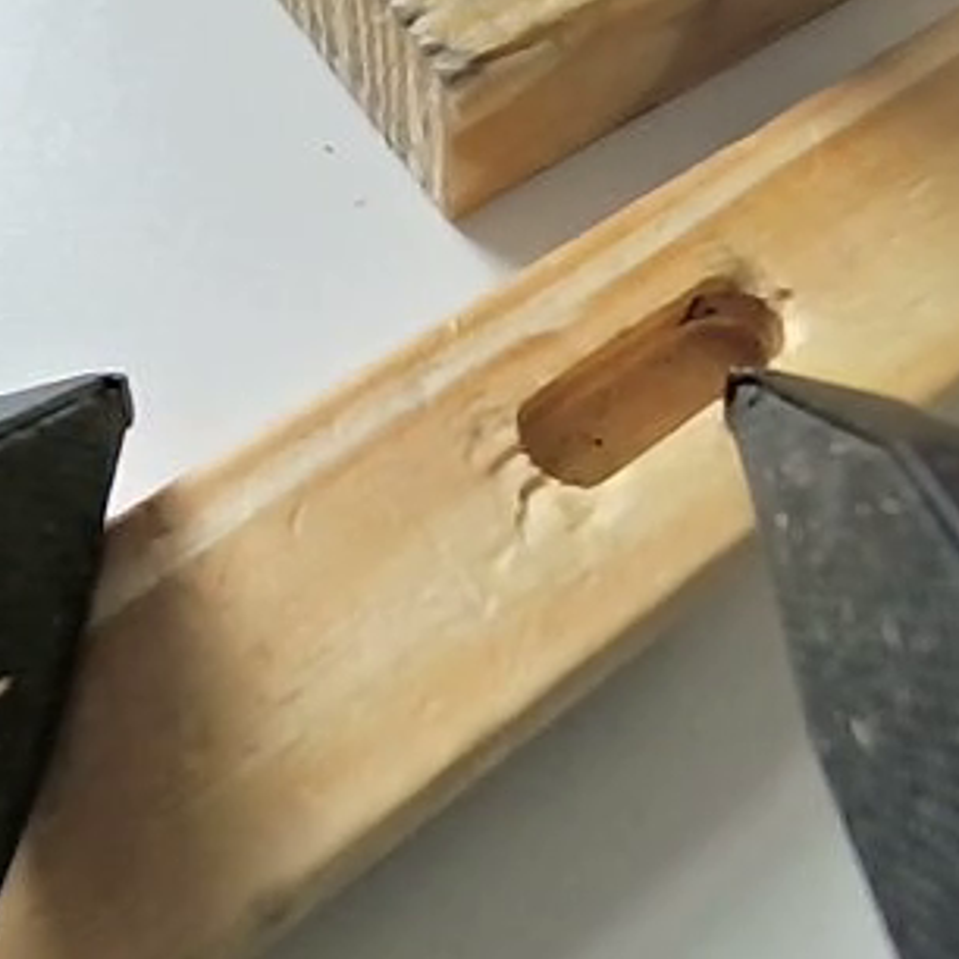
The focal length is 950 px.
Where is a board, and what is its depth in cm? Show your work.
Location: (343, 615)
Edges: (481, 306), (700, 583)
Apparent size = √((700 - 481)² + (583 - 306)²) = 353 px
Real size ≈ 3.5 cm
Depth = focal length × real size / apparent size = 950 × 3.5 / 353 = 9.4 cm
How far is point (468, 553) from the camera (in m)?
0.09
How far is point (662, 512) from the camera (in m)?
0.09
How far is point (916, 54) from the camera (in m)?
0.12
